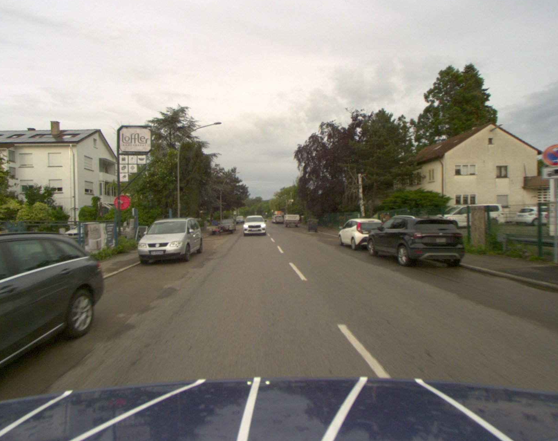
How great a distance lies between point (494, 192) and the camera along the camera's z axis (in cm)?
3066

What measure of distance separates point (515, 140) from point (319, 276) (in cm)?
3135

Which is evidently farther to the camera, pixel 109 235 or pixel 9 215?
pixel 9 215

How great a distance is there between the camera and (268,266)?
10.5 meters

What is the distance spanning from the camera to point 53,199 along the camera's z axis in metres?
29.7

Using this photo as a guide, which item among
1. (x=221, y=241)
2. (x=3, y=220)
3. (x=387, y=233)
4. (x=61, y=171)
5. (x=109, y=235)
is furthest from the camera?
(x=61, y=171)

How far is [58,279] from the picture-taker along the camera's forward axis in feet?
12.5

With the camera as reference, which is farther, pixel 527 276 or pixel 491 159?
pixel 491 159

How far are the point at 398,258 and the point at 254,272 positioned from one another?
182 inches

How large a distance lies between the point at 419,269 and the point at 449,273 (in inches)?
32.2

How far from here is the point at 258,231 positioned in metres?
25.2

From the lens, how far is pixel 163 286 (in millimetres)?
7825

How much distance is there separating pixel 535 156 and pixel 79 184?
44711 millimetres

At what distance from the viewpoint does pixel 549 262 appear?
32.1 ft

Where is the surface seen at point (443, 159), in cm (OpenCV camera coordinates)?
(1535, -576, 3082)

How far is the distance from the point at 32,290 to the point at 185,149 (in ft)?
86.1

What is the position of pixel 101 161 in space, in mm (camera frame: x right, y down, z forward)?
(-23089, -7596, 39084)

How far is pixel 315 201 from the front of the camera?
39.8 metres

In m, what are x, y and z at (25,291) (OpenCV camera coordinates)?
(-2.74, 0.76, 3.20)

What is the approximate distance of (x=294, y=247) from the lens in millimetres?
16867

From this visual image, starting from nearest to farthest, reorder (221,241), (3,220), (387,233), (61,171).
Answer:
(387,233)
(221,241)
(3,220)
(61,171)

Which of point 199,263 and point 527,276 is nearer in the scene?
point 527,276

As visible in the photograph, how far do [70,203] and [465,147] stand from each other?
39.4 metres
